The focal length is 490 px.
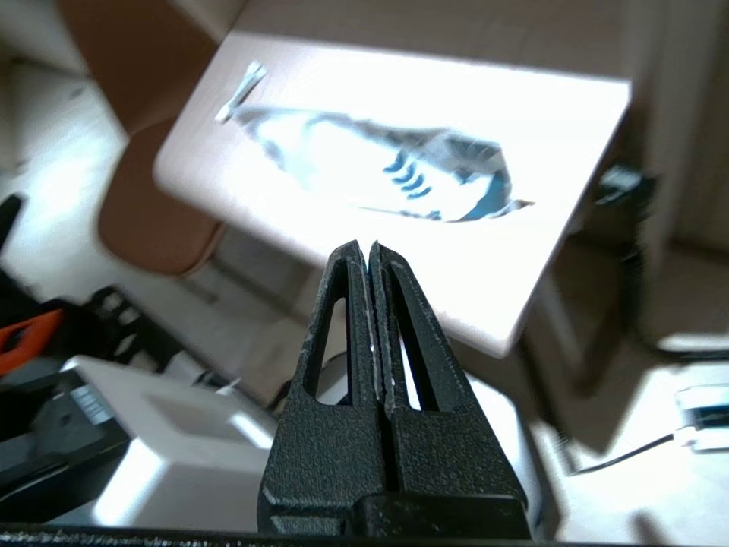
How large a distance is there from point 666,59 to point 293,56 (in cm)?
36.9

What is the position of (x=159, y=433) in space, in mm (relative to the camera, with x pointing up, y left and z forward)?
(-114, 146, 335)

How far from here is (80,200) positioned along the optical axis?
81.35 inches

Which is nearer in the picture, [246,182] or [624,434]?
[246,182]

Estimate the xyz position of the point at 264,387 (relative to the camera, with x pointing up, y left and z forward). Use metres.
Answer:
(-0.324, 0.289, 1.379)

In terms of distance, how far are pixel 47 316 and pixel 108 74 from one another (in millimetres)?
658

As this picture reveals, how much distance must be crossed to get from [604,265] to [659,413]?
0.987 feet

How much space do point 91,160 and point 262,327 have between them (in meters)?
1.34

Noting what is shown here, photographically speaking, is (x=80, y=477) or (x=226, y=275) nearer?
(x=80, y=477)

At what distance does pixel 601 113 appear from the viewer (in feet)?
1.24

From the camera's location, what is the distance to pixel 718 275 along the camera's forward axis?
94.8 centimetres

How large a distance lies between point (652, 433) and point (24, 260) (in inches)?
96.88

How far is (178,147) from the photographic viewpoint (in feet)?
1.91

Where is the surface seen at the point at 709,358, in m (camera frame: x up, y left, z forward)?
(-0.153, -0.617, 0.920)

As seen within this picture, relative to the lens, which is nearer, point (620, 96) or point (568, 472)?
point (620, 96)

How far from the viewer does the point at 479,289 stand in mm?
377

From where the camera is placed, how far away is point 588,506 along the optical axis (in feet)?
3.07

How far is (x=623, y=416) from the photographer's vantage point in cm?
95.1

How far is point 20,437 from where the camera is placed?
325 mm

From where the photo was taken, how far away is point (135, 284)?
177.3 cm

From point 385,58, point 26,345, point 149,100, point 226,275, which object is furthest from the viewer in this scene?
point 226,275

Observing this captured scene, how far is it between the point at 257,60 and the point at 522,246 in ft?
1.30

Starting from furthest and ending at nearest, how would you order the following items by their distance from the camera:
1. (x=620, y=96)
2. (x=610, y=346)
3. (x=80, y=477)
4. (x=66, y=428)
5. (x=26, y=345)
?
(x=610, y=346)
(x=26, y=345)
(x=620, y=96)
(x=66, y=428)
(x=80, y=477)
